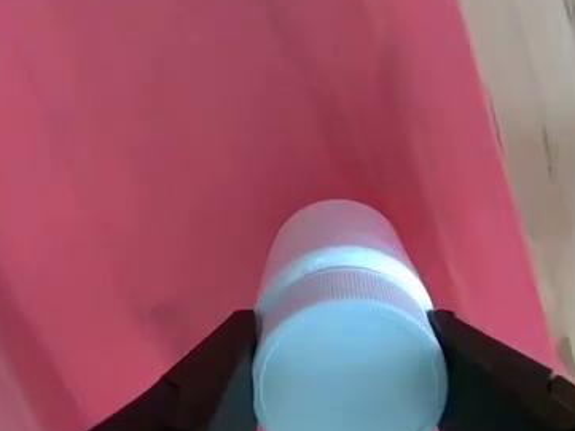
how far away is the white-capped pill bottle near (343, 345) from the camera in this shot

The depth is 8.6 cm.

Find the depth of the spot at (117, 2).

16.2 cm, roughly.

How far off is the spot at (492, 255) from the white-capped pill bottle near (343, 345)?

The distance is about 9.6 cm.

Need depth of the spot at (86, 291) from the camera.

18.4 cm, roughly.

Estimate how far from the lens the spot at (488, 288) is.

The depth is 16.5 cm.

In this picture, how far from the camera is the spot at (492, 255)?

Looks like 16.3 cm.

